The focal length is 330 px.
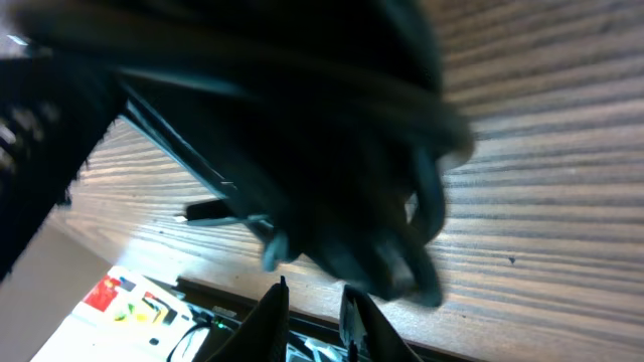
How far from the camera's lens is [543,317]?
138 mm

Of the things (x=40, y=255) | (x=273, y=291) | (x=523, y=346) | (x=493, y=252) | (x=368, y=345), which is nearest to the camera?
(x=368, y=345)

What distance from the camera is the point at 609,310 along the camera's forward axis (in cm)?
11.6

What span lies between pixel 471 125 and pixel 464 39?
0.074 feet

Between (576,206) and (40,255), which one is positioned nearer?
(576,206)

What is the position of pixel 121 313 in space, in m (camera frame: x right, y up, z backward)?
(-1.241, -0.837, -2.030)

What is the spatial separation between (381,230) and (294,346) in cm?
27.0

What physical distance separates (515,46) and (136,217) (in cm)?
32.4

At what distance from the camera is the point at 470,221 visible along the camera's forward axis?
0.110 m

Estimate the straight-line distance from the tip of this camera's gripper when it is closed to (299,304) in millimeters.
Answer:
215

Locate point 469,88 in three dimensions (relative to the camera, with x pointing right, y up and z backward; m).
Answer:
(0.035, 0.021, -0.075)

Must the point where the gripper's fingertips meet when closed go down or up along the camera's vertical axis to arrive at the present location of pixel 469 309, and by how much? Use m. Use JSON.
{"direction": "down", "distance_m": 0.030}

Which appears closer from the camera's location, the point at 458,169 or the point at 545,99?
the point at 545,99

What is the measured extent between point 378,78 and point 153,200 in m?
0.218

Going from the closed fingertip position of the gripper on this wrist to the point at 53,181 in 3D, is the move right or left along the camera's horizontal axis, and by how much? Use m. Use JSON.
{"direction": "left", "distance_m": 0.065}

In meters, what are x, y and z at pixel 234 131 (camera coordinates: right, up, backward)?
(-0.022, 0.013, -0.087)

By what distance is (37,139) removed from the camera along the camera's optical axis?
7.8 cm

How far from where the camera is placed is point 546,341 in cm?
15.4

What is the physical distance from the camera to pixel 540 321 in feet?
0.466

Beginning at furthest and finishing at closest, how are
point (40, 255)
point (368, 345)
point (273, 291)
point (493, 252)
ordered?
point (40, 255) → point (493, 252) → point (273, 291) → point (368, 345)

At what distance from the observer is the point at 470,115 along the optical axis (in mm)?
80

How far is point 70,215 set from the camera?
1.504ft

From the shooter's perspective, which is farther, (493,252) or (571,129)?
(493,252)

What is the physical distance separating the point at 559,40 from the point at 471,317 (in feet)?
0.489

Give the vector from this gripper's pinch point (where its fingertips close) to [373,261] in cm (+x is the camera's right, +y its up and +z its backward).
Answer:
(1.6, 1.1, -0.2)

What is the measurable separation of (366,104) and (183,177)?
14.0cm

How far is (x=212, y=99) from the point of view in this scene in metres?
0.081
